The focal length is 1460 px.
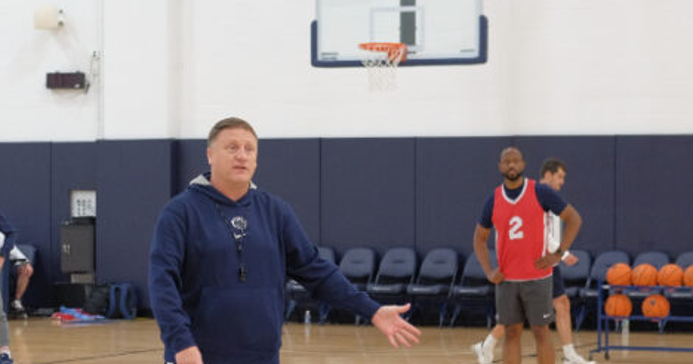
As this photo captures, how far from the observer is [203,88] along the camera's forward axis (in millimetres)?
20388

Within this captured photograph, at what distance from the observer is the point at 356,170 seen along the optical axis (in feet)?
65.0

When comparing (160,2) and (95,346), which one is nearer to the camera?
(95,346)

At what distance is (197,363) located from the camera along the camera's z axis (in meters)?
5.05

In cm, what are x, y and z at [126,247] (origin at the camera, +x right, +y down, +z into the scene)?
(-310, 93, 2047)

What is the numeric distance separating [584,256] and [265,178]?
4.60m

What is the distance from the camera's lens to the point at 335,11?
17.8m

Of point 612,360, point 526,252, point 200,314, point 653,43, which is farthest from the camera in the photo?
point 653,43

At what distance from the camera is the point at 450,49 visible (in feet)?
56.9

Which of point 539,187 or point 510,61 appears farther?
point 510,61

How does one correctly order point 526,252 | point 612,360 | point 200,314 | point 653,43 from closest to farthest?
point 200,314 < point 526,252 < point 612,360 < point 653,43

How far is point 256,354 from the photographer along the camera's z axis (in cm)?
533

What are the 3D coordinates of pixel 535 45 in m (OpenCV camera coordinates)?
(2.42, -1.75, 19.09)

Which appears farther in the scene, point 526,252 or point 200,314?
point 526,252

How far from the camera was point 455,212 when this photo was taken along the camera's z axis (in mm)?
19438

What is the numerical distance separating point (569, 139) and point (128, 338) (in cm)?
619

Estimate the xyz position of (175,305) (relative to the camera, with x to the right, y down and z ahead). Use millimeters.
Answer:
(-613, 443, 5207)

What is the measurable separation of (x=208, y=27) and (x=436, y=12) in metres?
4.21

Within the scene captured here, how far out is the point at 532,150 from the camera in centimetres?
1915

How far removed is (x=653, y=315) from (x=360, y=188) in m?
5.44

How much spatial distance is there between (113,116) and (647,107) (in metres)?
7.25

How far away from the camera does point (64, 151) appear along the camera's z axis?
20971 mm

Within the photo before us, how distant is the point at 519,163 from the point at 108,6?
430 inches
